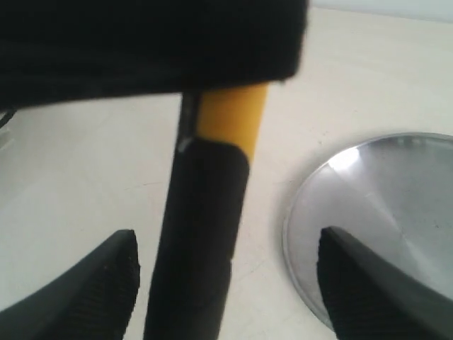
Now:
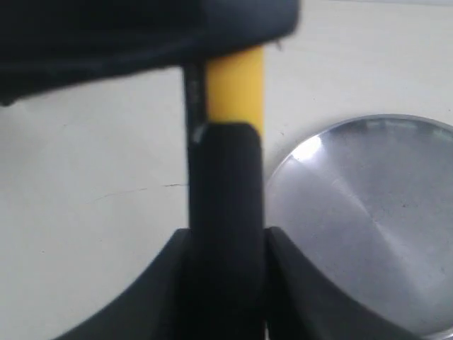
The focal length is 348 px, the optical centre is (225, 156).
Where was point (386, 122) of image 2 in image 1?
[426, 141]
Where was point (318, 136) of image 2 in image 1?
[356, 148]
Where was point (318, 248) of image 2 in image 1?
hidden
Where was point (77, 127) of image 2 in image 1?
[123, 115]
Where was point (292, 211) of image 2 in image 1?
[322, 218]
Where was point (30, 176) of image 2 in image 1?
[76, 156]
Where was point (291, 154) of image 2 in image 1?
[328, 163]
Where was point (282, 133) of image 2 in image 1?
[319, 141]
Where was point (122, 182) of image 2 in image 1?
[159, 171]
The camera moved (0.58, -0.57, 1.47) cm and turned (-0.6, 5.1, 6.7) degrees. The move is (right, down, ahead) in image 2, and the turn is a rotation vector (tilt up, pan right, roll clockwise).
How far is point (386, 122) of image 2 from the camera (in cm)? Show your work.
Same point in image 1: (426, 141)
Lens distortion: small
Without the rotation = (426, 141) rotated by (0.6, -5.1, -6.7) degrees = (384, 118)
Parallax in y = 118 - 122 = -4 px, too small to triangulate
Depth by eye ≈ 32.5 cm
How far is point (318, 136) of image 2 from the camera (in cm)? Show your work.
Same point in image 1: (356, 148)
Lens distortion: small
Without the rotation = (356, 148) rotated by (0.6, -5.1, -6.7) degrees = (320, 132)
Parallax in y = 132 - 136 = -4 px, too small to triangulate
Depth by eye ≈ 35.1 cm
